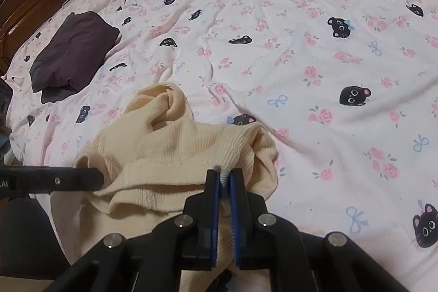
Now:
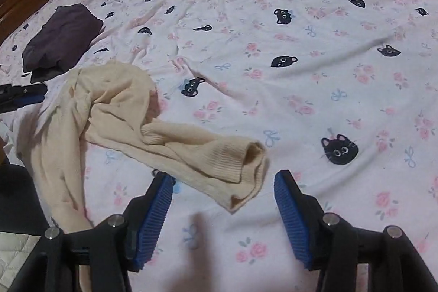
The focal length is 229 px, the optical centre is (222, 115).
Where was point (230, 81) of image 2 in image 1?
[294, 127]
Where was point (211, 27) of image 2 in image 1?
[250, 38]
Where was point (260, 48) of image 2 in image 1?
[322, 73]
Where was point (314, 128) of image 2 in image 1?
[403, 203]
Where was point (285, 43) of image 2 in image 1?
[350, 67]
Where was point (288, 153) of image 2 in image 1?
[377, 239]
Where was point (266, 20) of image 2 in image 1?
[320, 32]
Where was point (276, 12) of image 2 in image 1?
[331, 22]
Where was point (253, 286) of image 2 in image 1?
out of view
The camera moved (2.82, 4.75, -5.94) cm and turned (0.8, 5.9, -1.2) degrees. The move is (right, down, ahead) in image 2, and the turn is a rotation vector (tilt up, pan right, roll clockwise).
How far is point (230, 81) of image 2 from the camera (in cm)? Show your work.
Match in image 1: (294, 127)
Lens distortion: small
Without the rotation = (294, 127) rotated by (-0.8, -5.9, 1.2) degrees = (269, 131)
Shift in y = 131 - 81 = 50 px
Pixels from centre = 131 - 115 = 16 px
Depth = (focal length · move down - pixels from centre · move ahead) / shift = (229 · 4.75 - 16 · (-5.94)) / 50 = (1087.75 - (-95.04)) / 50 = 1182.79 / 50 = 23.7 cm
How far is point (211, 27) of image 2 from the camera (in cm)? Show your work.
Match in image 1: (250, 38)
Lens distortion: too large to triangulate
Depth ≈ 35.8 cm
